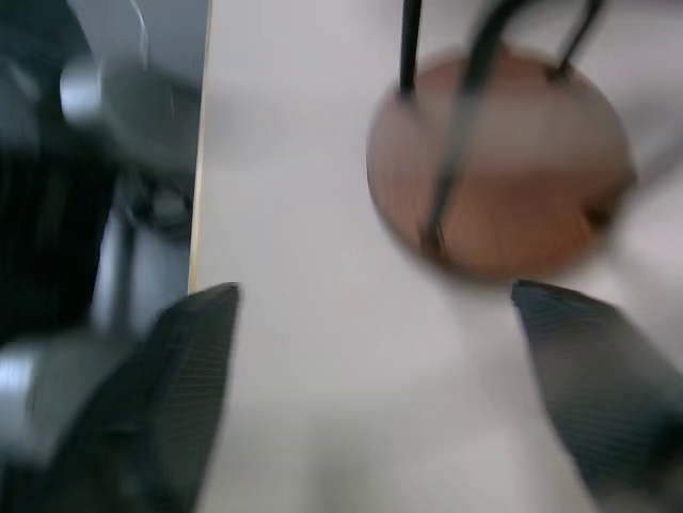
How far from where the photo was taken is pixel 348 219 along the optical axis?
0.597 ft

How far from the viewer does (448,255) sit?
168 millimetres

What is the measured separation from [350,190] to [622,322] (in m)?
0.13

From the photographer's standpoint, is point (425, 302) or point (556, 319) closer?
point (556, 319)

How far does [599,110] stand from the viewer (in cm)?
18.1

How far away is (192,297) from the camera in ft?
0.28

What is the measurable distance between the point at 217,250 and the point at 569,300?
0.14 metres

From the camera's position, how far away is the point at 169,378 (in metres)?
0.06

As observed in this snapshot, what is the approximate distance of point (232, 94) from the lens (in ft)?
0.68

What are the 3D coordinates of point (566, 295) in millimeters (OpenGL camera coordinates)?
(45, -8, -82)

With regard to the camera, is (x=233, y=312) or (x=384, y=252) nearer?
(x=233, y=312)

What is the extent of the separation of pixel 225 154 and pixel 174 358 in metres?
0.15

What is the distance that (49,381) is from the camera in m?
0.29

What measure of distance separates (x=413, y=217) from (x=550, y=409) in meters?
0.10

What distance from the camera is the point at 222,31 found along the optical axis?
0.717 ft

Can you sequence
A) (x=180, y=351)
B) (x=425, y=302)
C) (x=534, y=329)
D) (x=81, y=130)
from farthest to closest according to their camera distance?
(x=81, y=130) → (x=425, y=302) → (x=534, y=329) → (x=180, y=351)

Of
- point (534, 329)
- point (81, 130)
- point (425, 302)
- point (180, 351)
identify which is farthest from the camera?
point (81, 130)

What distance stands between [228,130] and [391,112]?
7.8 cm

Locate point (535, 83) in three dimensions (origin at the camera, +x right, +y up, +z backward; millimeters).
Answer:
(87, 76, -184)

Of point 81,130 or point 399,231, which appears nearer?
point 399,231

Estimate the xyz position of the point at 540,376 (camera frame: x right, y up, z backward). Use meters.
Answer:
(0.042, -0.025, -0.087)

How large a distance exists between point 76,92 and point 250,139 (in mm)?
227

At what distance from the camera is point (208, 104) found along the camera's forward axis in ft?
0.68
